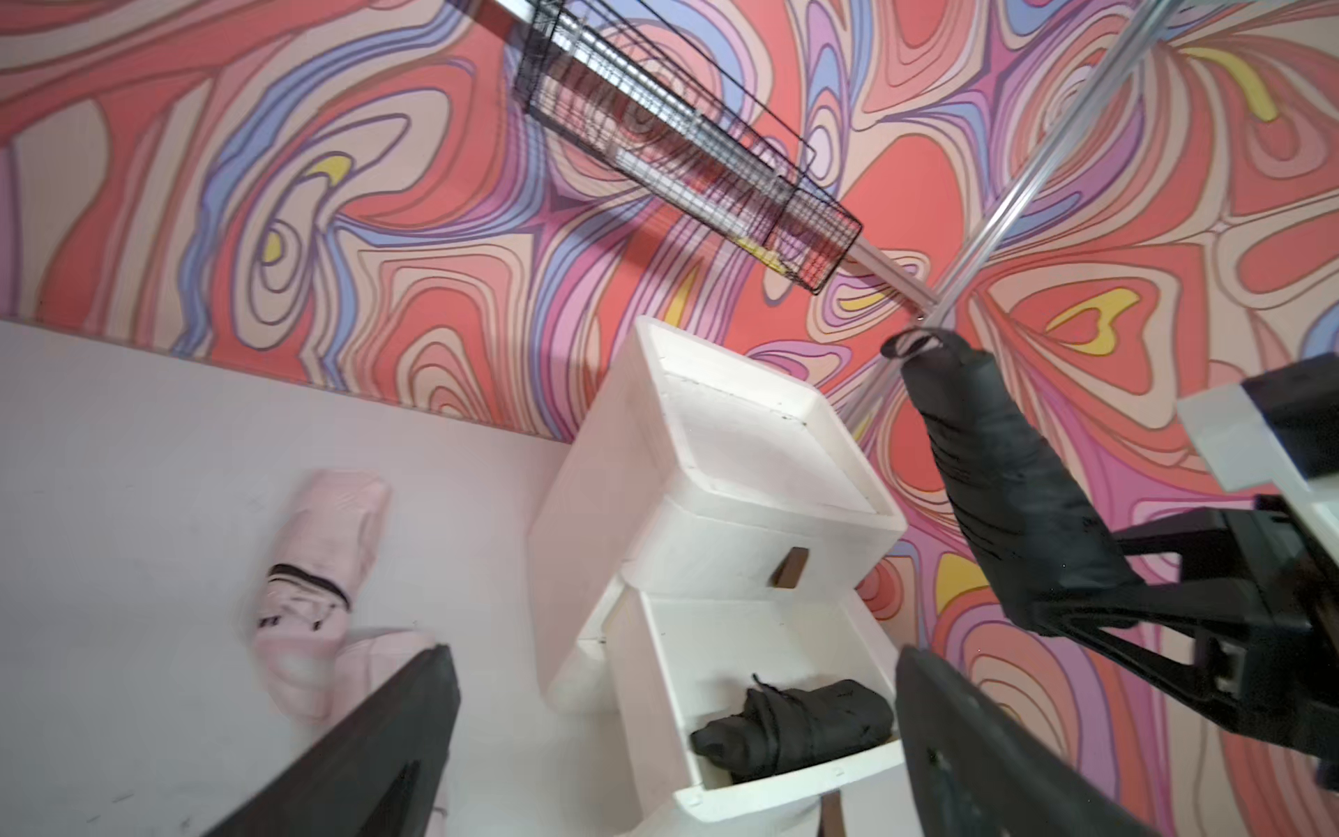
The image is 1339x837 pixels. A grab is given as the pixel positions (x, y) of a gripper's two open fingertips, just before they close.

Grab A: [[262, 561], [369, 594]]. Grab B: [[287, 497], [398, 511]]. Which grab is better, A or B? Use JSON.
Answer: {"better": "A", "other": "off_balance"}

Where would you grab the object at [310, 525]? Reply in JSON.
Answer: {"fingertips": [[260, 557], [385, 568]]}

